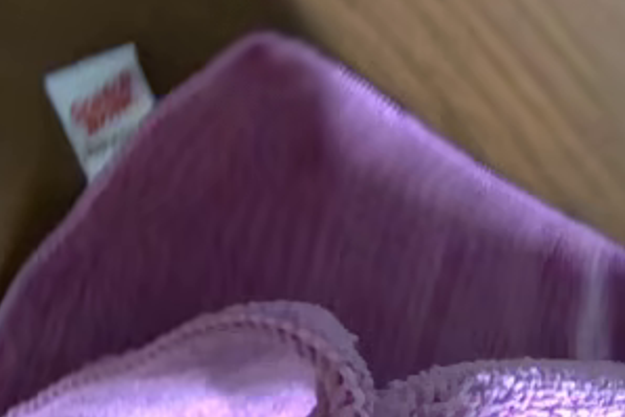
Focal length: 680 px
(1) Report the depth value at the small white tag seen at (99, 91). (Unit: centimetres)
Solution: 15.3 centimetres
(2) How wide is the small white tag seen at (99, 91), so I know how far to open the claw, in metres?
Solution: 0.021 metres
